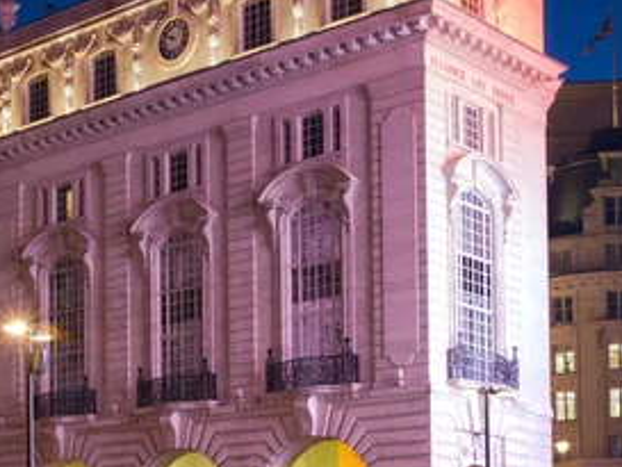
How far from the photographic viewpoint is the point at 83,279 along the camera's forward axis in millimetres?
63727

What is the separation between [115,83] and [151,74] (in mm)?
2004

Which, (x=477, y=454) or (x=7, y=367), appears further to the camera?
(x=7, y=367)

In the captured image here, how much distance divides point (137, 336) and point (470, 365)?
12435 millimetres

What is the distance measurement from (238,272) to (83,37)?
37.6 feet

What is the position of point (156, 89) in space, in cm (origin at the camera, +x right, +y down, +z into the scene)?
(-490, -454, 6050)

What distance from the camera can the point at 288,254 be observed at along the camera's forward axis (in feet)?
188

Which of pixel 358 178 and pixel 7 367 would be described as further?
pixel 7 367

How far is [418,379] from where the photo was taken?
53004 millimetres

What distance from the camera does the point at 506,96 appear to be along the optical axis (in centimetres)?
5815

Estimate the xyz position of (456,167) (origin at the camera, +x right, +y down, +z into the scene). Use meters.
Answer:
(4.13, -1.87, 54.79)

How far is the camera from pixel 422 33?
5395cm

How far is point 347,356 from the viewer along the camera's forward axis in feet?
179

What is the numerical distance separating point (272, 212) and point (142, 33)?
8997mm

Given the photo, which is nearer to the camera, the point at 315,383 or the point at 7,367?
the point at 315,383

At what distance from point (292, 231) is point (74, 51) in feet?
40.4

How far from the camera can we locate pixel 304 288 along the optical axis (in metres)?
56.8

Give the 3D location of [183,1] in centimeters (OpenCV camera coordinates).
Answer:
(-405, -736, 6083)

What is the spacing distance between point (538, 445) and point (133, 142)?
53.4 feet

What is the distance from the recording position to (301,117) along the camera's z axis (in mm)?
57241

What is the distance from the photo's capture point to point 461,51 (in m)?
55.7
